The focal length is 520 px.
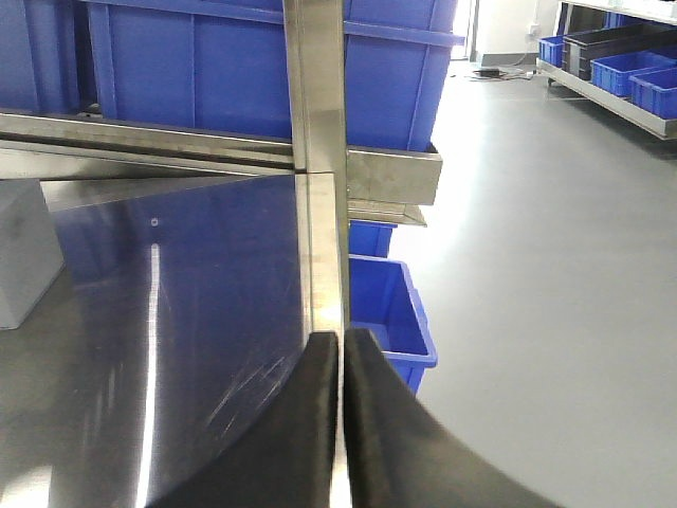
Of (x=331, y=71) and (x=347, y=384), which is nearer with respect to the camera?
(x=347, y=384)

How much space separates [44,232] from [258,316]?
0.186 metres

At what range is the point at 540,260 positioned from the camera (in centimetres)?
195.3

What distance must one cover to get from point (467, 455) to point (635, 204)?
8.662ft

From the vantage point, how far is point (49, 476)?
0.264 metres

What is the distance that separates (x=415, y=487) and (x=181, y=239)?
0.462m

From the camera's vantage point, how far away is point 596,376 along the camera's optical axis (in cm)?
141.9

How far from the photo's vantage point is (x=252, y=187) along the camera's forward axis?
1.987 ft

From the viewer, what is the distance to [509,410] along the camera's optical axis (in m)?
1.314

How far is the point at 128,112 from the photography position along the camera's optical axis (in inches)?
27.69

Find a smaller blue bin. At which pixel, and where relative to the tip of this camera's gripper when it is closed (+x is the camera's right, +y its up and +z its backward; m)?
(386, 307), offset (0.116, -0.139, -1.126)

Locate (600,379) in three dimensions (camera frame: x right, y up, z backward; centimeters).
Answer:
(69.8, -38.1, -140.7)

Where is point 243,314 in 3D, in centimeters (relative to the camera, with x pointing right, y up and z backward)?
(-7.0, -5.8, -38.9)

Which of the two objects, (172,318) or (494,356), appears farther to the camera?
(494,356)

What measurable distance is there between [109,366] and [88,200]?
11.49 inches

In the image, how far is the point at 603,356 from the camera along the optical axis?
148.6cm

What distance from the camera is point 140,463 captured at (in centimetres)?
27.3

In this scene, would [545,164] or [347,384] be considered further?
[545,164]
